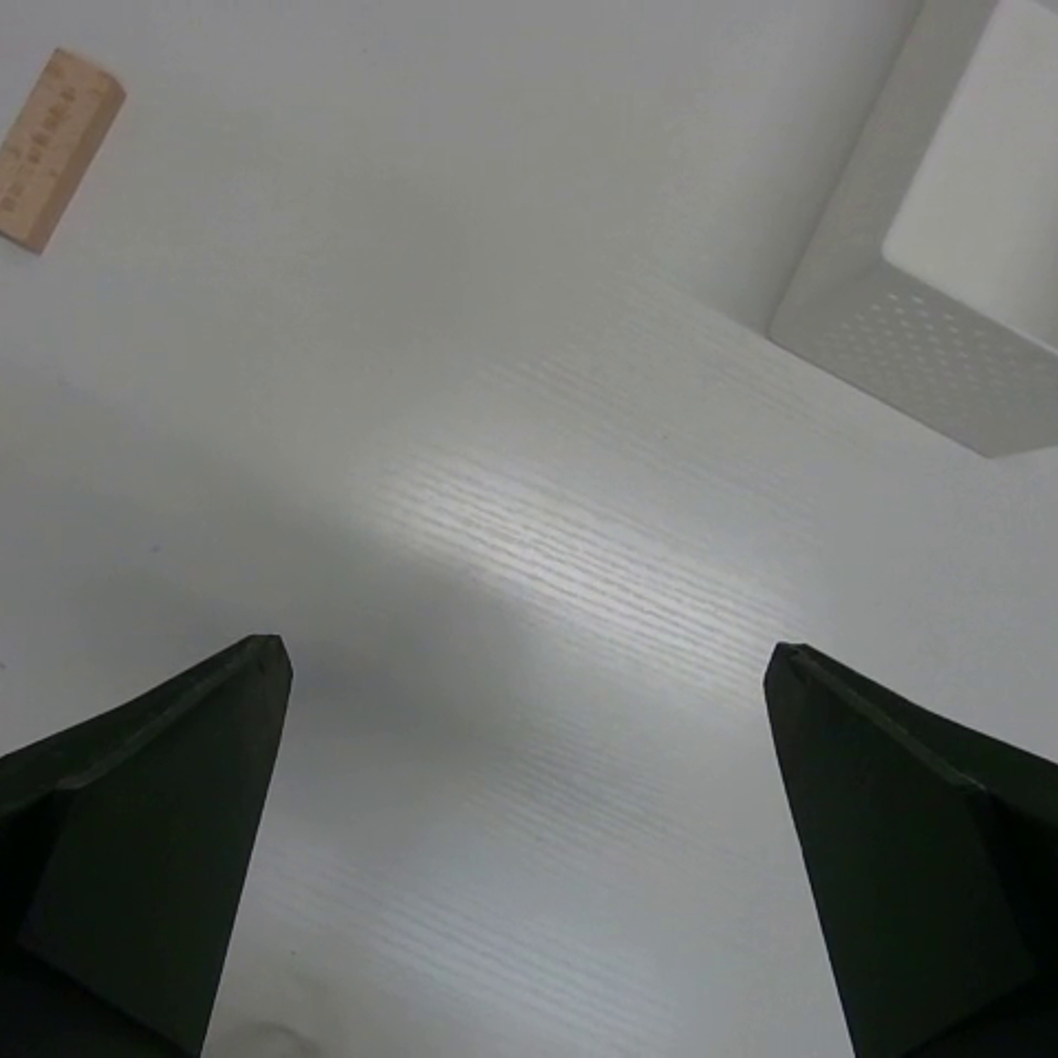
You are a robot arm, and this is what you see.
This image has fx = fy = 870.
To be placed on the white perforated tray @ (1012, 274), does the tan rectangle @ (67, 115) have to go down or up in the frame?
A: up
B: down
B: down
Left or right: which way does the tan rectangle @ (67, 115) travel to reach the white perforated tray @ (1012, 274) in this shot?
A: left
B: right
B: right
